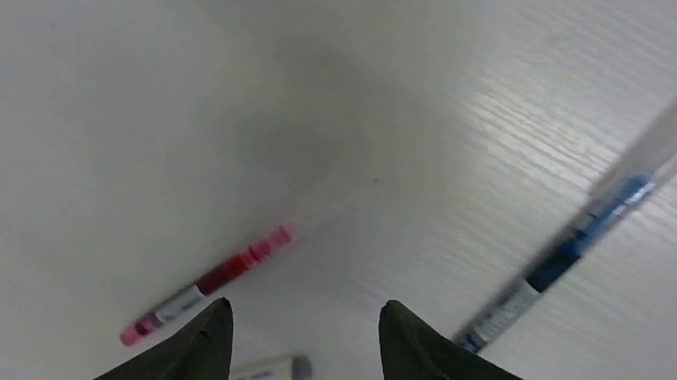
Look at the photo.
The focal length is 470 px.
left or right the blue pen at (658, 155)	Right.
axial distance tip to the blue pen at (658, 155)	0.050 metres.
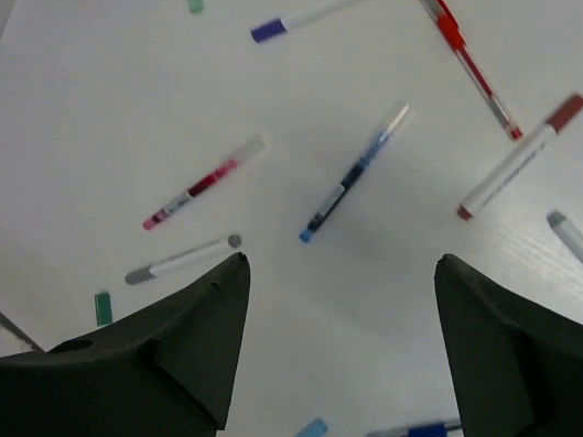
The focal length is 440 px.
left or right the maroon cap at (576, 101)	Right.
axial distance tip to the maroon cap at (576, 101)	0.176 metres.
